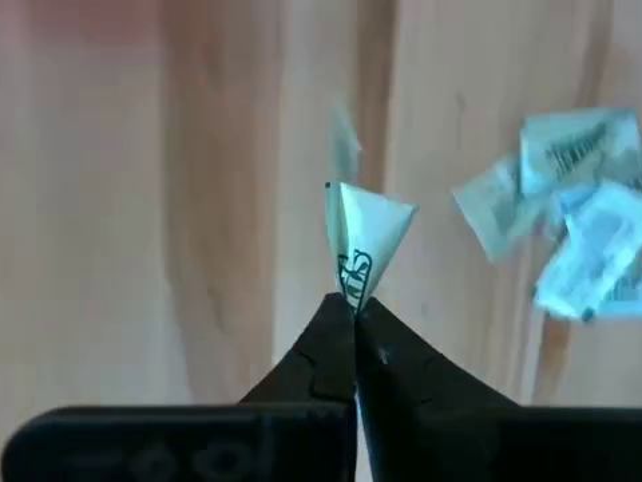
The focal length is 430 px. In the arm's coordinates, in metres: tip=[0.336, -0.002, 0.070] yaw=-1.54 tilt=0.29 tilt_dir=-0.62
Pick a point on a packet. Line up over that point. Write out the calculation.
Packet: at (499, 213)
Spot straight below the gripper: (311, 271)
Gap right in the image ≈ 0.082 m
Gap up in the image ≈ 0.023 m
Image right, in the arm's axes = (cos(yaw), sin(yaw)) = (cos(-1.54), sin(-1.54)) = (0.031, -1.000)
Image up, in the arm's axes = (-sin(yaw), cos(yaw)) = (1.000, 0.031)
Move = gap right × image right + gap up × image up = 0.082 × (0.031, -1.000) + 0.023 × (1.000, 0.031) = (0.026, -0.081) m
New position = tip + move = (0.336, -0.002) + (0.026, -0.081) = (0.362, -0.083) m
Length of the move = √(0.026² + (-0.081)²) = 0.085 m
Lined up to begin with (within 0.02 m)? 0.085 ≥ 0.02, so no
